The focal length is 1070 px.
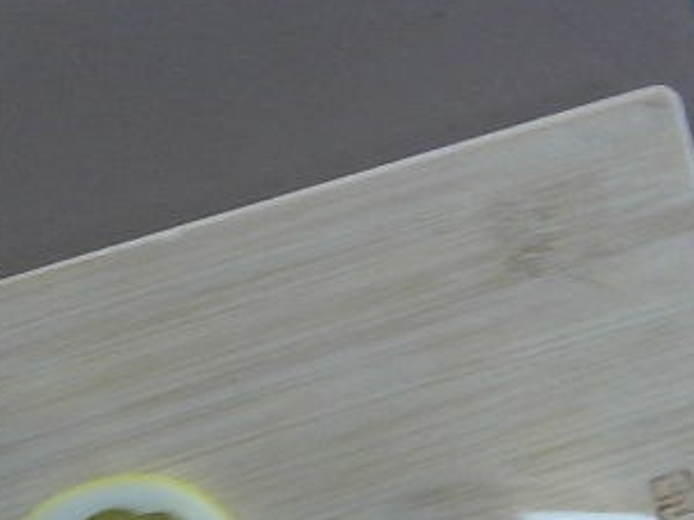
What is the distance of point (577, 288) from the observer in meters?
0.245

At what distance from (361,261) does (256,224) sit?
2.5 centimetres

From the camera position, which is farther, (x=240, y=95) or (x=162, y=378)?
(x=240, y=95)

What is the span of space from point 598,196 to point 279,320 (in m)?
0.078

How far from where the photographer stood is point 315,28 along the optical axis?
0.868 feet

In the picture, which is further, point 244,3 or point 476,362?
point 244,3

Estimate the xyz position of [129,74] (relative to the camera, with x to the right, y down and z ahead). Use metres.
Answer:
(-0.052, -0.044, 0.260)

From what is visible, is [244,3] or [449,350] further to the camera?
[244,3]

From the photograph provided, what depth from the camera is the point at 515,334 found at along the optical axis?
0.799 ft

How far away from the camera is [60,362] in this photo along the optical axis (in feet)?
0.782

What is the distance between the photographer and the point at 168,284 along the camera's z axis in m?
0.242

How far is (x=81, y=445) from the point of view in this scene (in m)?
0.236

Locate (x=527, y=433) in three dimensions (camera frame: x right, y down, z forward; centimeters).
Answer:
(4.1, 3.9, 24.1)

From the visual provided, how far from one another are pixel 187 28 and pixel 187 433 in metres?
0.097

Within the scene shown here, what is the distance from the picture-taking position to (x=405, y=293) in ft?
0.799

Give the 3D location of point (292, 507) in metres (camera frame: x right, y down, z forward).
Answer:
(-0.012, 0.056, 0.237)

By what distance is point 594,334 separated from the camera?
0.801 ft

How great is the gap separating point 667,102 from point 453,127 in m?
0.049

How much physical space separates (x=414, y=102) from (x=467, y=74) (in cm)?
1.5

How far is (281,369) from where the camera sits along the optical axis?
0.240m

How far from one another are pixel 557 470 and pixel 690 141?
0.268 feet
